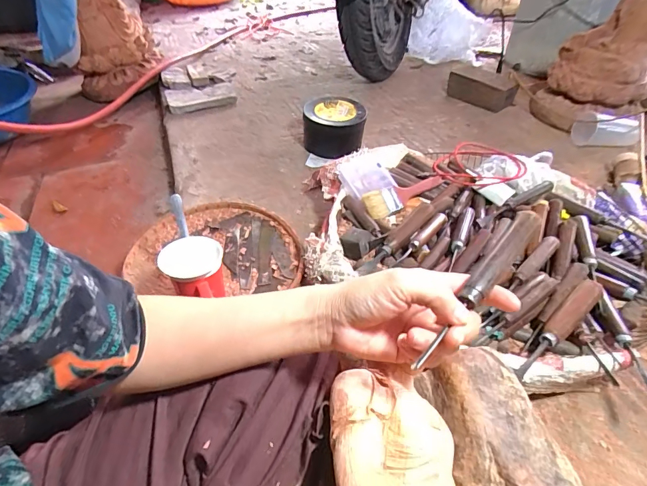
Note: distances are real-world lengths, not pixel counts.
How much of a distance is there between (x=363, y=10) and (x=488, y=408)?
1.100 metres

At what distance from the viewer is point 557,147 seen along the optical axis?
3.478ft

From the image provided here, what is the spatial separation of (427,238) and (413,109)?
66.6 centimetres

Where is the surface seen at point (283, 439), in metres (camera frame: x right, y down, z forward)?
(-0.033, 0.158, 0.327)

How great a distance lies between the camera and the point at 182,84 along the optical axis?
1.283 m

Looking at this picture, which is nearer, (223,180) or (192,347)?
(192,347)

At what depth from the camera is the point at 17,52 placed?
1.484 meters

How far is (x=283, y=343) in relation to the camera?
12.14 inches

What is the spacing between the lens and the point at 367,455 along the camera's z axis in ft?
0.947

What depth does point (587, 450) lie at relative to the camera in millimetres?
481

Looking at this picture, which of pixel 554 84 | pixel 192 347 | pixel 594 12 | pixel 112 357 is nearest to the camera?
pixel 112 357

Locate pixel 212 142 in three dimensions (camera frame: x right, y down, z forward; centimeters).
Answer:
(-29.3, -26.4, 102.2)

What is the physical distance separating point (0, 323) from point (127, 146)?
42.82 inches

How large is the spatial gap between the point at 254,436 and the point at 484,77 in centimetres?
125.6

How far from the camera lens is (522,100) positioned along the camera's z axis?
1.208 metres

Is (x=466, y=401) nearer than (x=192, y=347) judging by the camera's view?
No

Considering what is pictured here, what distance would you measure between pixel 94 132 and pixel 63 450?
3.750 ft

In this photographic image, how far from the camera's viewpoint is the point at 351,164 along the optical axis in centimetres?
77.9

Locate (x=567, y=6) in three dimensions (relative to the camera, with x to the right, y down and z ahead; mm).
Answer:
(802, -783, 1346)

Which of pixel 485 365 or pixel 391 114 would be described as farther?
pixel 391 114

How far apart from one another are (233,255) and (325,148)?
41.6cm

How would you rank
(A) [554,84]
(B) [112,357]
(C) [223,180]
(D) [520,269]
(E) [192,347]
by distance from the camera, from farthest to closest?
(A) [554,84], (C) [223,180], (D) [520,269], (E) [192,347], (B) [112,357]

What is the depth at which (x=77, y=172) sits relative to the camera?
101.4 centimetres
